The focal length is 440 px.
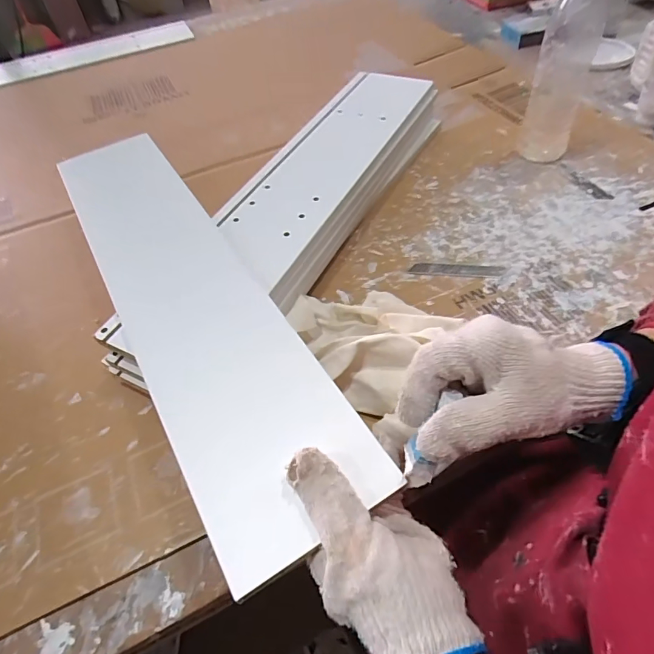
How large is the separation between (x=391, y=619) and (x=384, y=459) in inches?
3.48

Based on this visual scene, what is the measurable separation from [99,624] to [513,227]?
0.543 meters

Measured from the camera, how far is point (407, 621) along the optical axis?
0.729 feet

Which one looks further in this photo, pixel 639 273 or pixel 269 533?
pixel 639 273

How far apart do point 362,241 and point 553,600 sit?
0.388 meters

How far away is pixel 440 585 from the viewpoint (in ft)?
0.788

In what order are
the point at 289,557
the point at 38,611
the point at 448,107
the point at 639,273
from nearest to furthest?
the point at 289,557 < the point at 38,611 < the point at 639,273 < the point at 448,107

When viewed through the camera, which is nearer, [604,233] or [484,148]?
[604,233]

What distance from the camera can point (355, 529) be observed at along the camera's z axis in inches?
9.67

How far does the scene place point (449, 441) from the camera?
0.240m

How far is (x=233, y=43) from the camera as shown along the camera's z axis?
0.956m

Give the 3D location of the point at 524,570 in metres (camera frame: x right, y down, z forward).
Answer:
(0.125, 0.154, 0.278)

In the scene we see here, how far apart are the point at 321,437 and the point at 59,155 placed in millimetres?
781

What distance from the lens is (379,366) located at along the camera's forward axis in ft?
1.237

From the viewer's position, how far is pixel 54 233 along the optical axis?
0.565 metres

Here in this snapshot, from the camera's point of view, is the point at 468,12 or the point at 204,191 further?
the point at 468,12

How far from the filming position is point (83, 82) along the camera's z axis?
822 mm

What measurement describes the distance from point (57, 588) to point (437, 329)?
35.2 cm

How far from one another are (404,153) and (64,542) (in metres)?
0.572

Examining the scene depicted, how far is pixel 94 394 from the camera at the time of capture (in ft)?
1.381

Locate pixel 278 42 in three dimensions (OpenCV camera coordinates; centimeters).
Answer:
(-9.5, -55.5, 85.8)

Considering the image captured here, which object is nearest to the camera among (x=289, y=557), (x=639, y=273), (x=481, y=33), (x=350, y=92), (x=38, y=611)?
(x=289, y=557)

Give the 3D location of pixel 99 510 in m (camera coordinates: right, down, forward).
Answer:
(-0.182, 0.147, 0.353)
